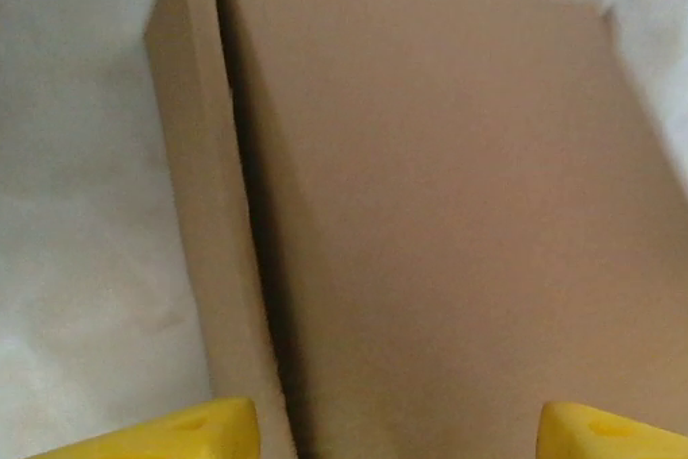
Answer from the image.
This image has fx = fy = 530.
Up or down from the gripper's aim in the wrist cam: how far to the brown cardboard box seen at x=479, y=242? (in inches)

Up by 0.6 inches

Relative to the hand, does the brown cardboard box seen at x=479, y=242 fall on the left or right?

Right

Distance the end effector must still advance to draw even with the brown cardboard box seen at x=479, y=242? (in inches)

1.7 inches

